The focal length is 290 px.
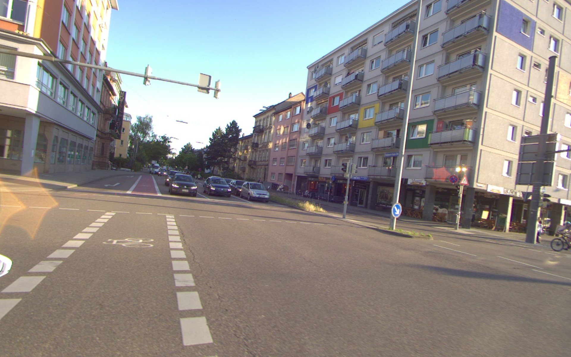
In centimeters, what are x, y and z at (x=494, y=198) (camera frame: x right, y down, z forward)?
(1959, 112, 2765)

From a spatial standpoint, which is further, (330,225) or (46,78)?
(46,78)

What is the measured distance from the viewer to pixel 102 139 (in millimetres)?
45858

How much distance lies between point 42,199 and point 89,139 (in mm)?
31678

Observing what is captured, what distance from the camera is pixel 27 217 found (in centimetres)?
728

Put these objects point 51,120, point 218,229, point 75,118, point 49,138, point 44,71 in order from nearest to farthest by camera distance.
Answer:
point 218,229 → point 44,71 → point 51,120 → point 49,138 → point 75,118

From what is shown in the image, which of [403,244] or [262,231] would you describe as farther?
[403,244]

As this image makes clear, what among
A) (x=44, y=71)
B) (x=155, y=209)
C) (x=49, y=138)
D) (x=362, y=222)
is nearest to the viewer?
(x=155, y=209)

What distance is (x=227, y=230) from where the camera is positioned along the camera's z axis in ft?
28.4

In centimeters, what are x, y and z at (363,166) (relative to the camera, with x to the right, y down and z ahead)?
(904, -233, 3470)

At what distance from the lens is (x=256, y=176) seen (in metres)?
68.5

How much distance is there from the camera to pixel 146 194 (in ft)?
62.4

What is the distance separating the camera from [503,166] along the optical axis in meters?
23.7

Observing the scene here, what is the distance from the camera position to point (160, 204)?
13.6 meters

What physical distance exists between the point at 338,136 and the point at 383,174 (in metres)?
11.3

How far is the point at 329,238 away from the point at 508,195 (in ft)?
75.6

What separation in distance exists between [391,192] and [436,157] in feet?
27.0

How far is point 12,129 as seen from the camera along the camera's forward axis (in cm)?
2270

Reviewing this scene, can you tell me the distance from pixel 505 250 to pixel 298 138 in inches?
1538

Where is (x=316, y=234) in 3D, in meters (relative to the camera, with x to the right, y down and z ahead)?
(1.00, 1.54, 9.77)

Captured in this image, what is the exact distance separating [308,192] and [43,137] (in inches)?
1209

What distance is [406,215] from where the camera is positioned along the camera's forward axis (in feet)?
96.6

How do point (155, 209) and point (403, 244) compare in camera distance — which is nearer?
point (403, 244)
